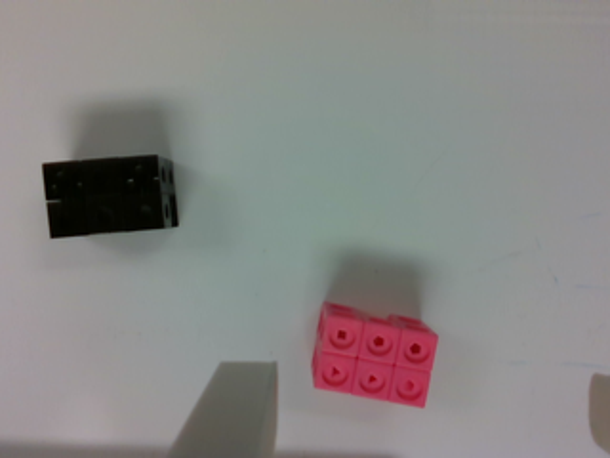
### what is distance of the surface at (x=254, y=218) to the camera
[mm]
338 mm

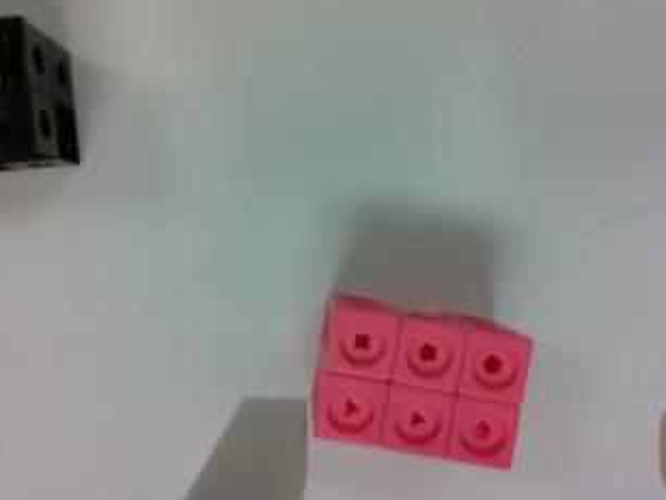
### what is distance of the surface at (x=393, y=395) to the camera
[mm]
192 mm

